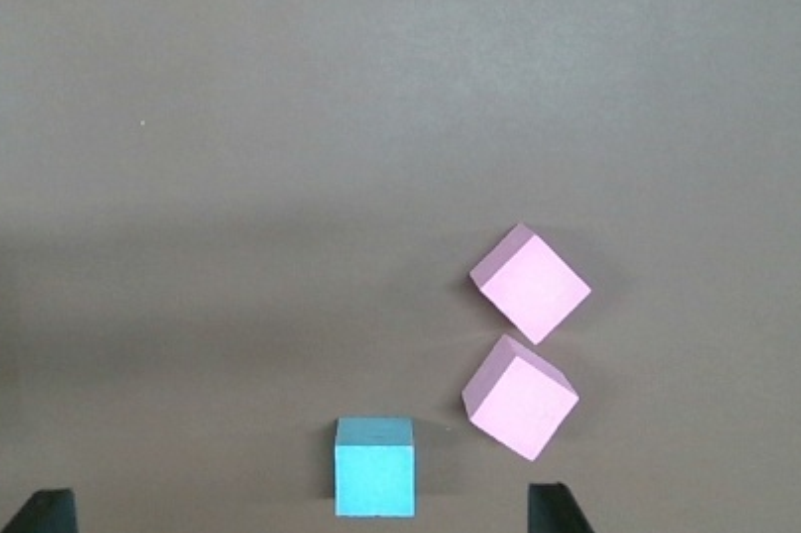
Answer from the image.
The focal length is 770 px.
The left/right displacement of the blue block seen at (375, 456) relative to the tool tip is 30 mm right.
The distance separating the pink block seen at (524, 278) from the fingertips is 429 mm.
